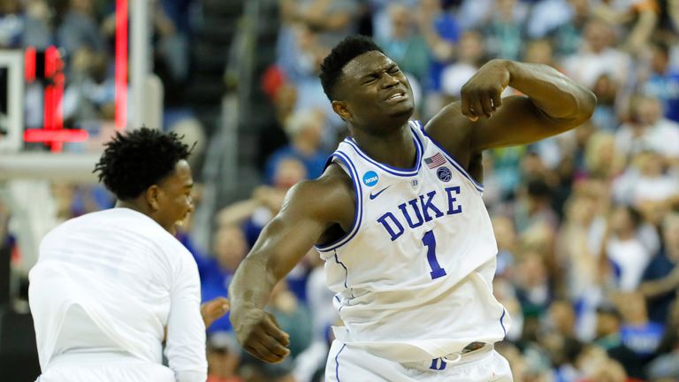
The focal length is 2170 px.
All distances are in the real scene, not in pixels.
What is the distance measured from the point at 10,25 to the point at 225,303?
8.53 m

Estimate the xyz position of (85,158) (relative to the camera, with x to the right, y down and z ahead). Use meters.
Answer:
(-1.66, -0.21, 14.15)

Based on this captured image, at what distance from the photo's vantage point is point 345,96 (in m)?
8.74

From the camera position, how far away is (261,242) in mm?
7762

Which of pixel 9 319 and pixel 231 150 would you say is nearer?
pixel 9 319

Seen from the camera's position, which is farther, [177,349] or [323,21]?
[323,21]

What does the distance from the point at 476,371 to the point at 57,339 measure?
66.9 inches

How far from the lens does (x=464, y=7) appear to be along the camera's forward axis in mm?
24687

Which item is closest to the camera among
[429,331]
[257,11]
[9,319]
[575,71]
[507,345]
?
[429,331]

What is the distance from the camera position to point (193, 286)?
9.16 meters

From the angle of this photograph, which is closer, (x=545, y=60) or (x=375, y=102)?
(x=375, y=102)

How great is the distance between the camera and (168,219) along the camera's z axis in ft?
31.9

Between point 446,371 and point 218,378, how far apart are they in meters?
8.30

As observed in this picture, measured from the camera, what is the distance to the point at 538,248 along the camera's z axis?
19078mm

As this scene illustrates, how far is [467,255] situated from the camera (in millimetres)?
8406

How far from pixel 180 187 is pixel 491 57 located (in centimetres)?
1323

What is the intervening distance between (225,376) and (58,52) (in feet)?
9.29

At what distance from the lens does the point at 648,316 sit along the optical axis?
18.2 m

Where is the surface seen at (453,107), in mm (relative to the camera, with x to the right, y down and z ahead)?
(472, -345, 8953)

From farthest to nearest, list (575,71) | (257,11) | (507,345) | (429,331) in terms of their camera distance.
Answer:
(257,11), (575,71), (507,345), (429,331)

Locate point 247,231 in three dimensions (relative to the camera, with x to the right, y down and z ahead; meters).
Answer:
(-0.83, 0.37, 19.75)

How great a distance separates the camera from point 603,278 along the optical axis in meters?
18.8

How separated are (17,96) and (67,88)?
2.24 ft
